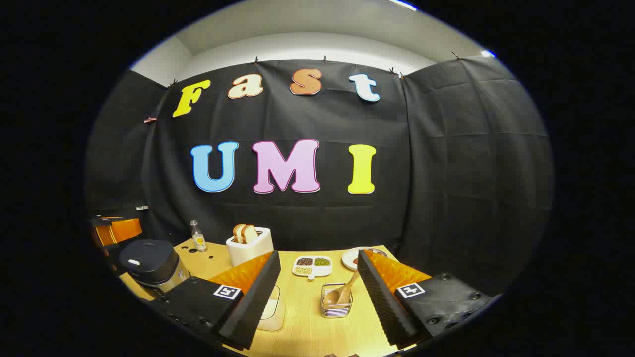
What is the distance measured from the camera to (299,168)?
83.0cm

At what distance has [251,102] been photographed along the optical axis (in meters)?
0.766

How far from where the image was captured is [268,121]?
78.9 centimetres

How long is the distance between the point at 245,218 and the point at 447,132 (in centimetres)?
135.9

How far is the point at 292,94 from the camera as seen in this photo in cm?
83.0

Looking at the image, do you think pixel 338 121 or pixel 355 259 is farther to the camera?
pixel 338 121

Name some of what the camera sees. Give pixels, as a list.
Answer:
- wire chopstick holder [337,303]
- rice cooker [151,265]

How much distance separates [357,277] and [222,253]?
2.161 feet

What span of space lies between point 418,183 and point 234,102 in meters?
1.309

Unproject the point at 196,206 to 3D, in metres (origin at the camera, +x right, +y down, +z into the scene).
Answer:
(-0.721, 0.158, 0.720)

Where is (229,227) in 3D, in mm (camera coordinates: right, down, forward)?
(-509, 294, 771)

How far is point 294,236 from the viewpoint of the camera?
2.731 feet

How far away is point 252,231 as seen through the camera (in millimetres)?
562

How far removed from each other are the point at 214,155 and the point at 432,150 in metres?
1.339

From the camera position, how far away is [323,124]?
0.866 metres

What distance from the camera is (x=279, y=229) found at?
81.8 cm

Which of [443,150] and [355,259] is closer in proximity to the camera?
[355,259]
